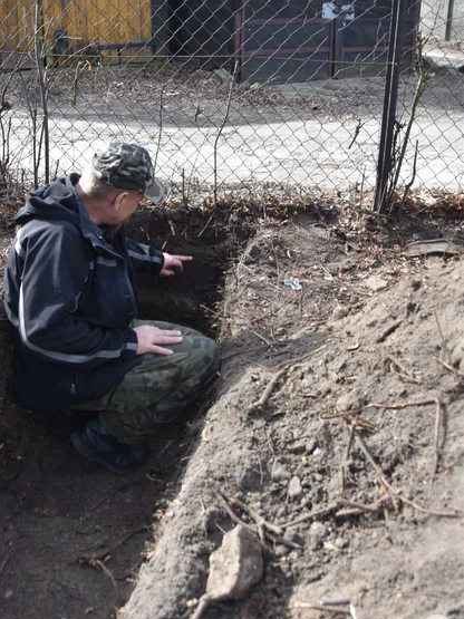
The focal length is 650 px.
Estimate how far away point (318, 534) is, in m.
2.088
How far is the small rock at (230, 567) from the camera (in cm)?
197.4
